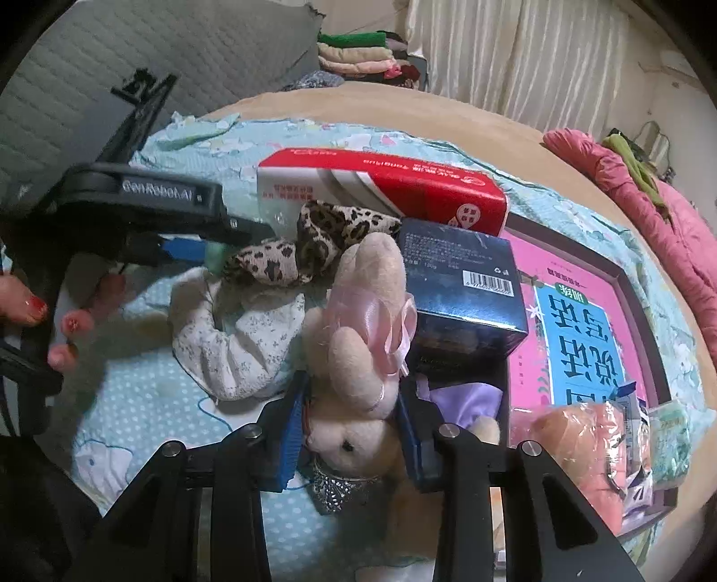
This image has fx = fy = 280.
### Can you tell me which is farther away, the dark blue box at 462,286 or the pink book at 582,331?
The pink book

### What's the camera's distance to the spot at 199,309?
15.9 cm

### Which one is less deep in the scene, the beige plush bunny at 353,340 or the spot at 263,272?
The beige plush bunny at 353,340

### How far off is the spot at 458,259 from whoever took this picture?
14.1 cm

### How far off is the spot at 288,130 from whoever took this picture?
46.0 cm

